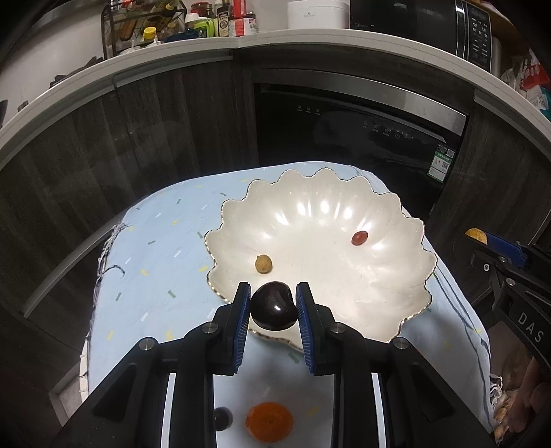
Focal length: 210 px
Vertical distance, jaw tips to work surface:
12.7 cm
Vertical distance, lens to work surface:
24.6 cm
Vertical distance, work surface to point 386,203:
6.3 cm
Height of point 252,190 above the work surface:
6.0 cm
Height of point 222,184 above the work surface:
0.0 cm
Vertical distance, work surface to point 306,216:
1.6 cm
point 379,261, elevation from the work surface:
1.5 cm
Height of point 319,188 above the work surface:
4.9 cm
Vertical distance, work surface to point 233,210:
5.5 cm
